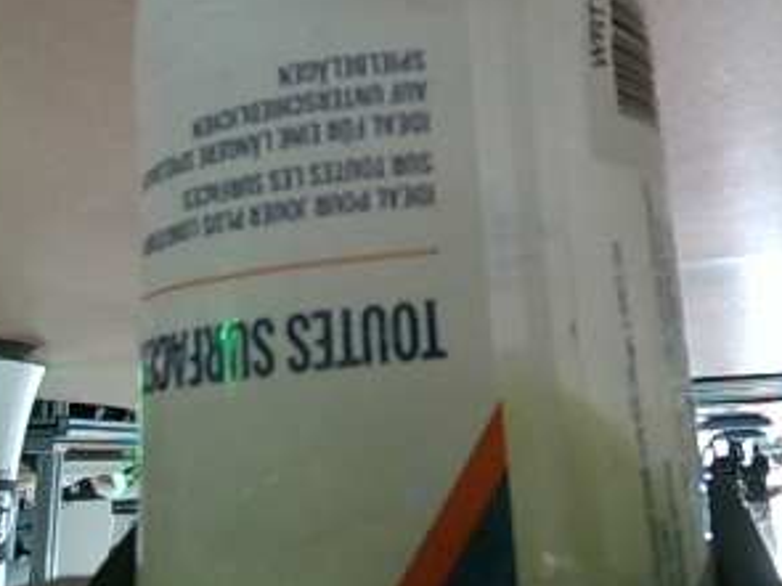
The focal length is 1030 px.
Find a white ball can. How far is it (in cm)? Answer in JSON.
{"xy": [425, 526], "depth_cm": 10.6}
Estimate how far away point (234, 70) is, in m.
0.12
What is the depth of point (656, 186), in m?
0.14
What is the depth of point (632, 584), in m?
0.11
